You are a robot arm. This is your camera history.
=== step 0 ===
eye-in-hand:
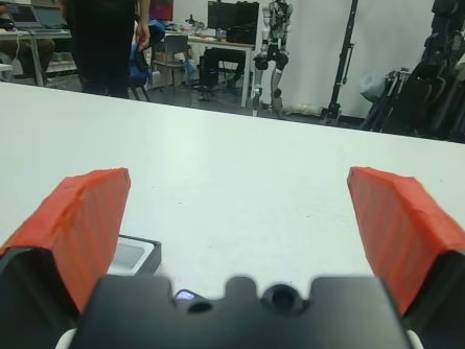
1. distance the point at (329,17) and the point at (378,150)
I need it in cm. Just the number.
299.4
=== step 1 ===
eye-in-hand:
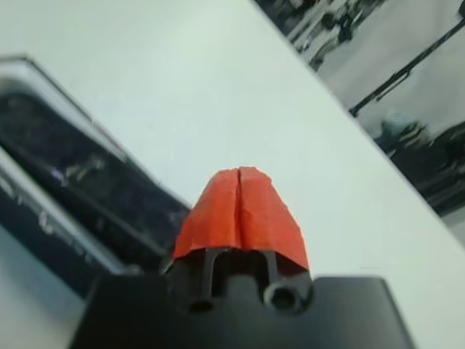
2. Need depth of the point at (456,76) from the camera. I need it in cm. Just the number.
279.7
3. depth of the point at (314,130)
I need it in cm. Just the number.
40.3
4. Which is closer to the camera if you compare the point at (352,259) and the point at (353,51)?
point at (352,259)
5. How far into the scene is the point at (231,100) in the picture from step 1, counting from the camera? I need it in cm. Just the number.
29.2
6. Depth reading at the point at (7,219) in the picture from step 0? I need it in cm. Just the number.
30.4
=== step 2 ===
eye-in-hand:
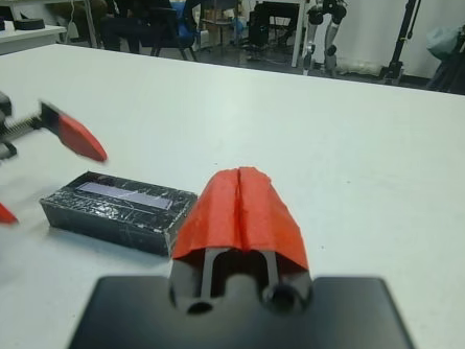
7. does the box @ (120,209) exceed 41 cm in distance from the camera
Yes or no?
no
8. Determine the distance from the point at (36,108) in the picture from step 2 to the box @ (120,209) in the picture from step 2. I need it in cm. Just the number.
34.7
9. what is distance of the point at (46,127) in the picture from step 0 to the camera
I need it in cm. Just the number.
54.9
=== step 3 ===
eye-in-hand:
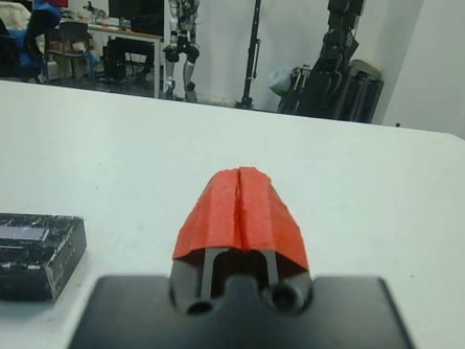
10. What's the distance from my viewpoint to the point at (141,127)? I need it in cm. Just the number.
49.4
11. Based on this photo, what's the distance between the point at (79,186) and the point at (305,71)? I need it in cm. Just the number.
299.7
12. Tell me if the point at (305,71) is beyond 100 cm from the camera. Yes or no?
yes
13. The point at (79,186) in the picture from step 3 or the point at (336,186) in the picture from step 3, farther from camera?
point at (336,186) in the picture from step 3
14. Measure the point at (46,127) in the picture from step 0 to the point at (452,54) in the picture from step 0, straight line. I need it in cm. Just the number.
186.9
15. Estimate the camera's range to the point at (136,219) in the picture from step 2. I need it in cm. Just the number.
23.9
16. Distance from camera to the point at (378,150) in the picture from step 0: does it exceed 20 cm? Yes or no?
yes
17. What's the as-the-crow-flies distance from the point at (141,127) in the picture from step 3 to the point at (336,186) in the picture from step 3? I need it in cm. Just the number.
30.4
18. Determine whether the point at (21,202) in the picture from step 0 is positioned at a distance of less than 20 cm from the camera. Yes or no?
no
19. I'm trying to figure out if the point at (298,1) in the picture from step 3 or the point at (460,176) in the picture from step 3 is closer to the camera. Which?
point at (460,176) in the picture from step 3
